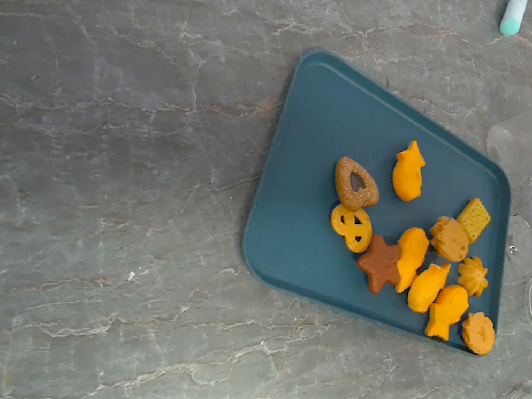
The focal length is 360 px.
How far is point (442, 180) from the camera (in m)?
0.410
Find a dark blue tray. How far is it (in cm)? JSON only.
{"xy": [310, 140], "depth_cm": 33.6}
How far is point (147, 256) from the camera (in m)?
0.264
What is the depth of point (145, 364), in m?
0.254
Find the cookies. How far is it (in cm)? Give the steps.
Position in the image: (409, 249)
Edge pixels: (411, 283), (414, 228)
Span in the image = sqrt((414 - 411)^2 + (283 - 228)^2) = 55 px
Actual span: about 5.1 cm
Depth = focal length * actual span / span in the image = 360 * 5.1 / 55 = 33.4 cm
